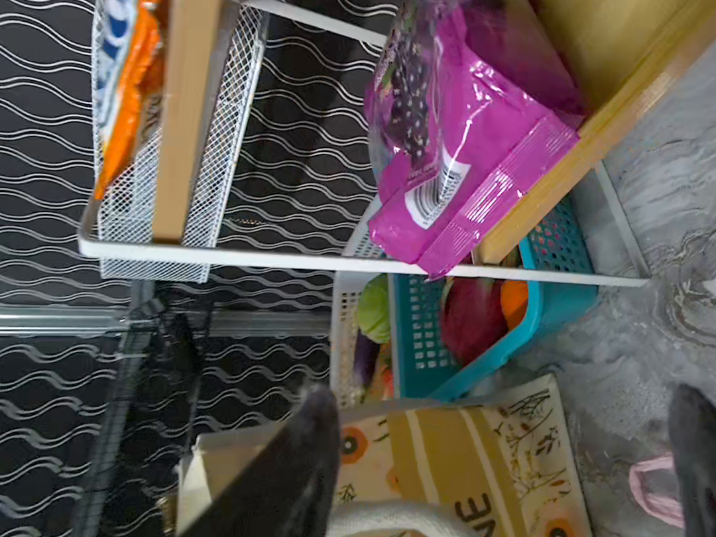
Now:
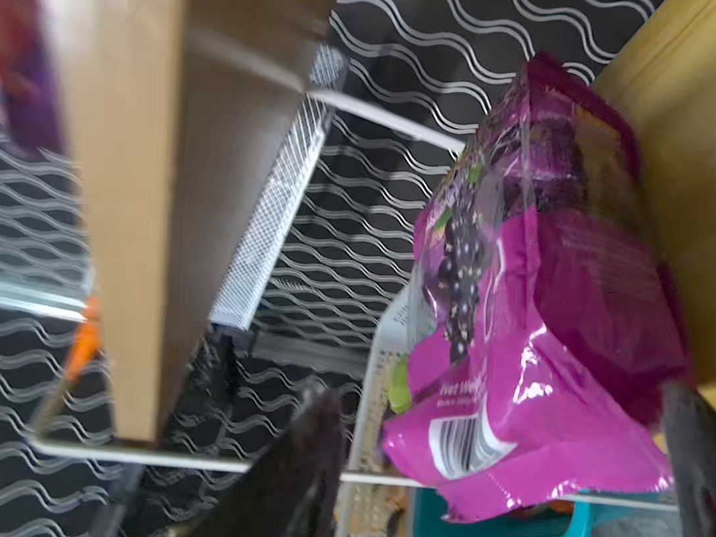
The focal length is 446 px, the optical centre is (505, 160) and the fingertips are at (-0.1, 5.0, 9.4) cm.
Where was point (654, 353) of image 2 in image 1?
[564, 83]
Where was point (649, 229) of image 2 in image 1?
[552, 33]
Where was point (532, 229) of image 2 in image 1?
[459, 18]
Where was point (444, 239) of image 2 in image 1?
[392, 89]
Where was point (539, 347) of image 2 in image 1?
[476, 75]
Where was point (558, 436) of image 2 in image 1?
[497, 143]
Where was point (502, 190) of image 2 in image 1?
[433, 13]
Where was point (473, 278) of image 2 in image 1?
[420, 95]
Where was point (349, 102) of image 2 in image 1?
[282, 10]
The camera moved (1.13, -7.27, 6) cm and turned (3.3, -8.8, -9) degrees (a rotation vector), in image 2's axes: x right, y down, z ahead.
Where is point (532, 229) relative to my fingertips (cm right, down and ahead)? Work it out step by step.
Match in image 1: (459, 18)
Lens distortion: small, but non-square pixels can throw off triangulation
Depth by eye: about 15.2 cm
Right of the camera: about 0.9 cm
Down from the camera: about 2.2 cm
Offset = (right, down, depth) - fingertips = (0.9, 2.2, 15.2) - (-0.1, 5.0, 9.4) = (1.0, -2.8, 5.8) cm
If I closed now, would that point be between the fingertips? no
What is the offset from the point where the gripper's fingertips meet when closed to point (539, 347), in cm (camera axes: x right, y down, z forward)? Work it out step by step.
Match in image 1: (476, 75)
Lens distortion: small
Without the rotation = (476, 75) rotated by (-3.3, 8.8, 9) degrees = (556, 103)
Shift in y = 103 - 347 = -244 px
Pixels from centre = 103 - 160 = -57 px
Depth = (focal length * move down - pixels from centre * move ahead) / shift = (446 * (-7.27) - (-57) * 6) / (-244) = (-3242.42 - (-342)) / (-244) = -2900.42 / (-244) = 11.9 cm
Right of the camera: about 0.9 cm
Down from the camera: about 4.7 cm
Offset = (right, down, depth) - fingertips = (0.9, 4.7, 11.9) - (-0.1, 5.0, 9.4) = (1.0, -0.3, 2.5) cm
If I closed now, would that point be between the fingertips? no
